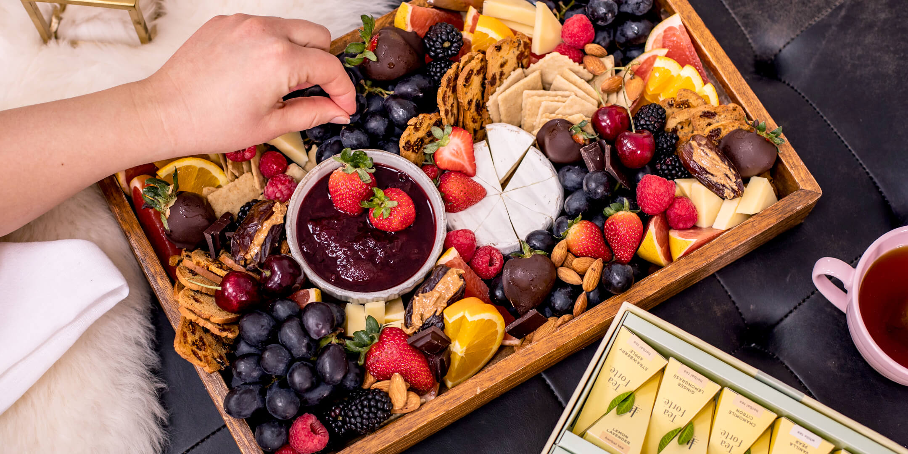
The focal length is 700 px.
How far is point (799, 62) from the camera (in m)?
0.535
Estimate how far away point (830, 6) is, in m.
0.537
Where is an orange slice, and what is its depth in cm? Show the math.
Location: (471, 337)
Endpoints: (456, 385), (480, 299)
Size in the image = √((480 - 456)² + (385 - 299)²) = 89 px
Actual size ≈ 5.4 cm
Distance = focal length × actual size / size in the image = 700 × 5.4 / 89 = 42.5 cm
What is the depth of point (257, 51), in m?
0.402
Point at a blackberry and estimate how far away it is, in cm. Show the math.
Location: (360, 413)
Endpoints: (326, 426), (390, 400)
Size in the image = √((390 - 326)² + (426 - 400)²) = 69 px
Actual size ≈ 4.0 cm
Distance = focal length × actual size / size in the image = 700 × 4.0 / 69 = 40.6 cm
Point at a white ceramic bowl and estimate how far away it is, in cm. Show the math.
Location: (385, 162)
Endpoints: (287, 240), (443, 214)
Size in the image = √((443 - 287)² + (240 - 214)²) = 158 px
Actual size ≈ 10.2 cm
Distance = focal length × actual size / size in the image = 700 × 10.2 / 158 = 45.2 cm
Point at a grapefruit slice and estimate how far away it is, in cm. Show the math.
Location: (674, 43)
Endpoints: (656, 25), (707, 77)
Size in the image = √((707 - 656)² + (77 - 25)²) = 73 px
Actual size ≈ 5.2 cm
Distance = focal length × actual size / size in the image = 700 × 5.2 / 73 = 49.9 cm
